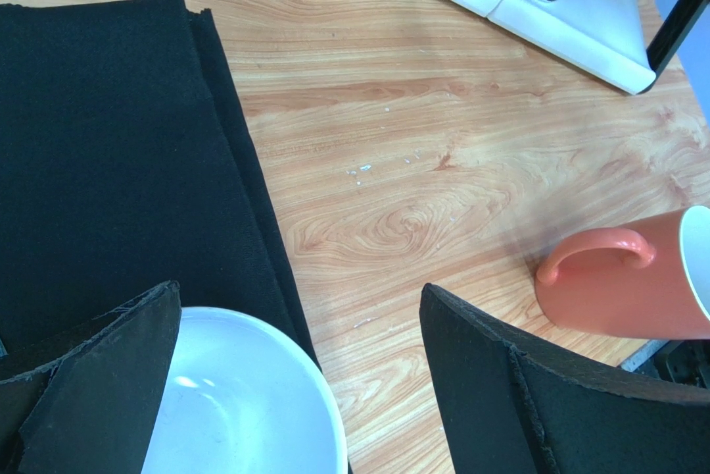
Splitting the image down the middle and listing items per half, on which half's list, left or right, does the orange mug appear? -> Right.
Are both of these false from the camera's view: 'the orange mug is left of the gripper' and 'the gripper is right of the orange mug'? -> Yes.
